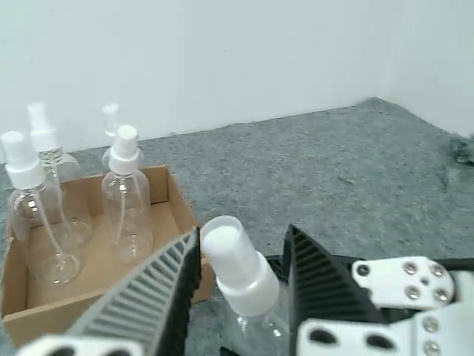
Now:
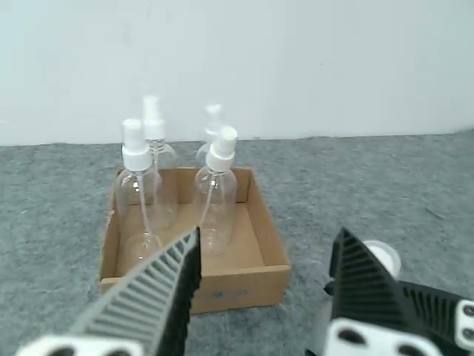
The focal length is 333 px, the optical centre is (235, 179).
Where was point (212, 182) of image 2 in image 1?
[121, 187]
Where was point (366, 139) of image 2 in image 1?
[280, 121]
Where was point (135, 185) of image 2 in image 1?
[30, 204]
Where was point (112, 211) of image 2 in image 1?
[11, 238]
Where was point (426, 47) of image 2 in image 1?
[319, 27]
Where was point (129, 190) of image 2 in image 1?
[26, 211]
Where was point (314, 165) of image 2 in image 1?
[233, 153]
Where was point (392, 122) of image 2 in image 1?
[300, 101]
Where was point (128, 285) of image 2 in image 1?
on the gripper
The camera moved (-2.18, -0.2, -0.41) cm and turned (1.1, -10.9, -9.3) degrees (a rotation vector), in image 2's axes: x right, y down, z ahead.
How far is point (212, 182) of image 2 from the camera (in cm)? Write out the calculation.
Same point in image 1: (121, 187)
Lens distortion: small
With the camera's turn undone = (121, 187) rotated by (-1.1, 10.9, 9.3) degrees = (188, 180)
Parallax in x = 188 - 212 = -24 px
Pixels from centre = 188 - 235 = -47 px
Depth = (focal length * move right - pixels from centre * move ahead) / parallax = (333 * (-2.18) - (-47) * (-0.41)) / (-24) = (-725.94 - 19.27) / (-24) = -745.21 / (-24) = 31.1 cm
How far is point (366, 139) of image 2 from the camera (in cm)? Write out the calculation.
Same point in image 1: (280, 121)
Lens distortion: small
With the camera's turn undone = (280, 121) rotated by (-1.1, 10.9, 9.3) degrees = (355, 139)
Parallax in x = 355 - 366 = -11 px
Pixels from centre = 355 - 235 = 120 px
Depth = (focal length * move right - pixels from centre * move ahead) / parallax = (333 * (-2.18) - 120 * (-0.41)) / (-11) = (-725.94 - (-49.2)) / (-11) = -676.74 / (-11) = 61.5 cm
